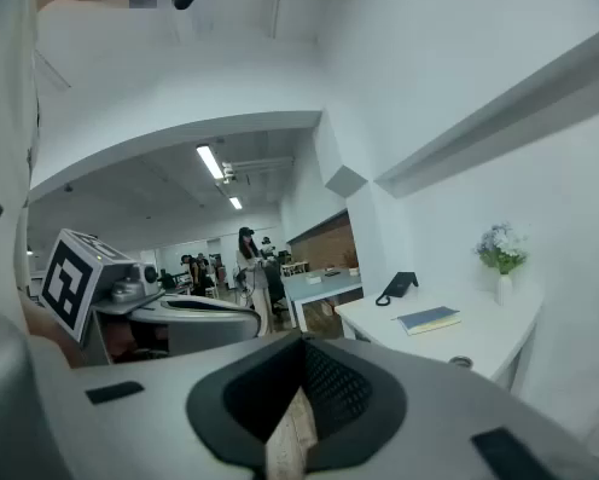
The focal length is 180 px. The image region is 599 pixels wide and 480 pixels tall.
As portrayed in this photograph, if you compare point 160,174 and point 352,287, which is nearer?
point 352,287

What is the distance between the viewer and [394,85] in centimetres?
69.6

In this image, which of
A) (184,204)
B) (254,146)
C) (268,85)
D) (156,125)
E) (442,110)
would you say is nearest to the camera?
(442,110)

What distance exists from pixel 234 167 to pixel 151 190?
2.39 m

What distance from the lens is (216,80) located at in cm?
107.4

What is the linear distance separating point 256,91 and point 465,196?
1.49 meters

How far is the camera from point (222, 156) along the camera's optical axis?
3034mm

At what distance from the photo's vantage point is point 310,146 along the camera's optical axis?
2276 millimetres

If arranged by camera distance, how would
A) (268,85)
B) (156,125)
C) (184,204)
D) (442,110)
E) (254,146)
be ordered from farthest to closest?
1. (184,204)
2. (254,146)
3. (268,85)
4. (156,125)
5. (442,110)

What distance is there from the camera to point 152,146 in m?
1.11

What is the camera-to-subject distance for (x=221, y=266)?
4521 millimetres

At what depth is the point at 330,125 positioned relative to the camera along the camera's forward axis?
1144 millimetres

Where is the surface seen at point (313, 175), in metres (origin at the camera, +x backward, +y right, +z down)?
(-2.386, 0.186, -0.868)

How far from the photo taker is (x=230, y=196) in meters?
4.38

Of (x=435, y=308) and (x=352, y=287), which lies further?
(x=352, y=287)

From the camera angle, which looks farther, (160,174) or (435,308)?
(160,174)

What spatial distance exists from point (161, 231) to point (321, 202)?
4.49 meters

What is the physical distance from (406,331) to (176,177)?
4.42 meters

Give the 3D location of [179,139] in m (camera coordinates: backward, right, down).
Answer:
(-1.153, -0.923, -0.768)

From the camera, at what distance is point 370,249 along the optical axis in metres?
1.26

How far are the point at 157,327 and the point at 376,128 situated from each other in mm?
1245

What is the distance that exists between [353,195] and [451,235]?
2.474 feet

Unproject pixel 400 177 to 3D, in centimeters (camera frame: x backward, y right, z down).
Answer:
(-105.1, 64.8, -40.6)
